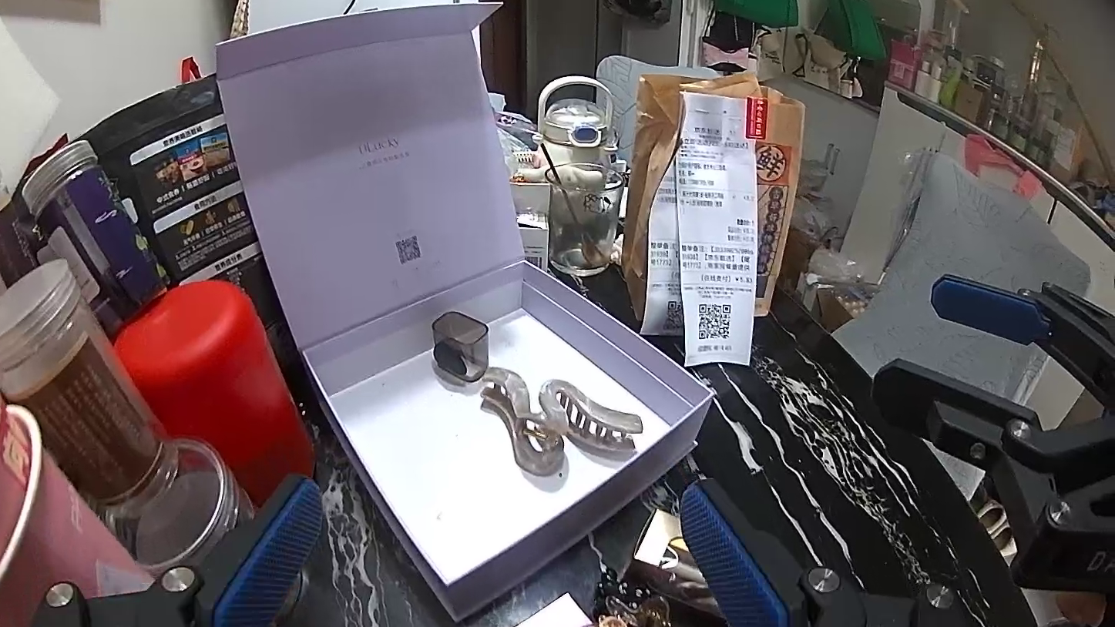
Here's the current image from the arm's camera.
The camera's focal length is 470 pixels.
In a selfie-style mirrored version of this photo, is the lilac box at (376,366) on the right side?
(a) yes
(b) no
a
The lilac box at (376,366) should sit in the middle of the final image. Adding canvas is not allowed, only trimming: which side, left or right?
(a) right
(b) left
a
